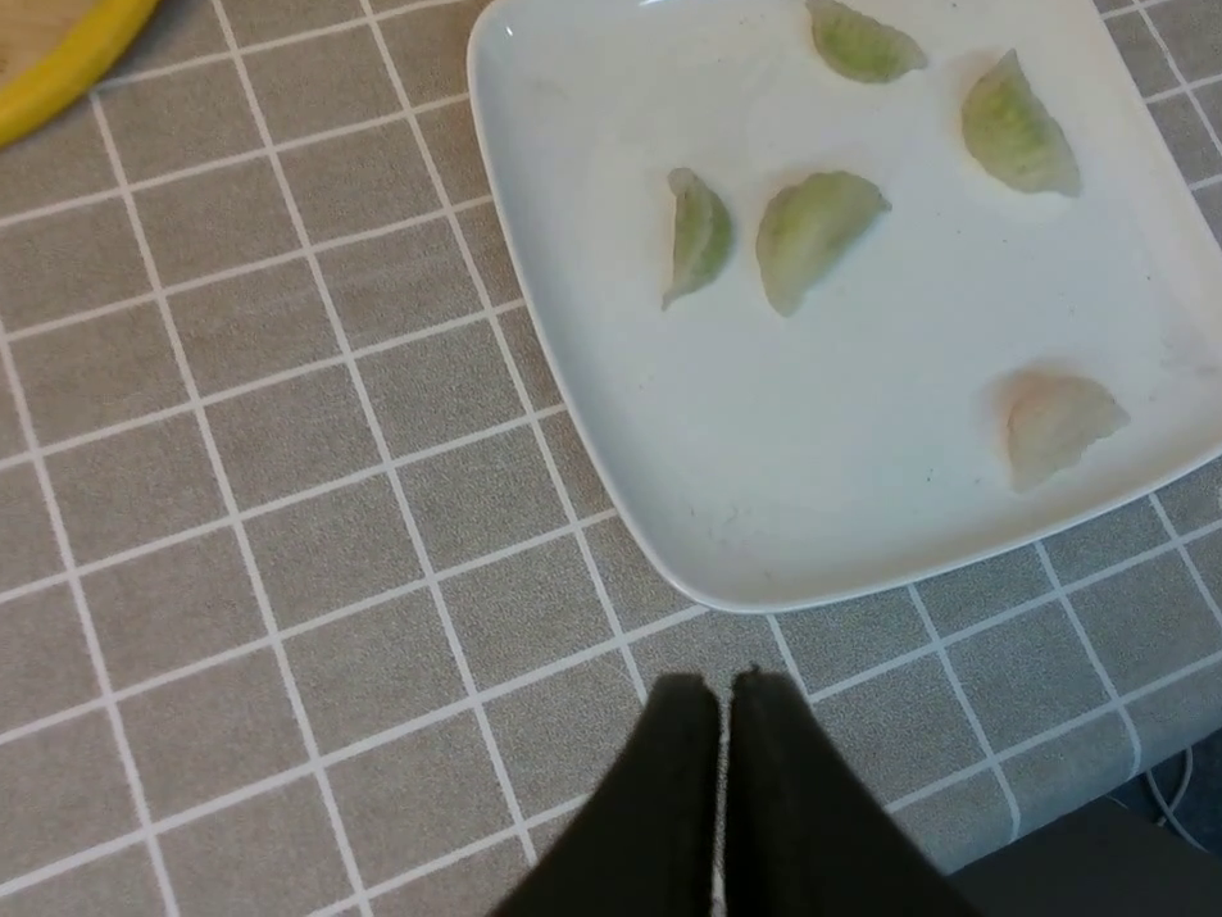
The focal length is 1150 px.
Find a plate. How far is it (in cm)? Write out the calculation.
Location: (595, 314)
Endpoints: (545, 348), (1156, 126)
Span in pixels = sqrt((1156 - 545)**2 + (348 - 126)**2) = 650 px
True span ~ 23.5 cm
Distance = focal length * true span / span in pixels = 1150 * 23.5 / 650 = 41.6 cm
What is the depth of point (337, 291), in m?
0.384
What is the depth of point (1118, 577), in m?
0.396
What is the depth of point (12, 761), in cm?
32.9
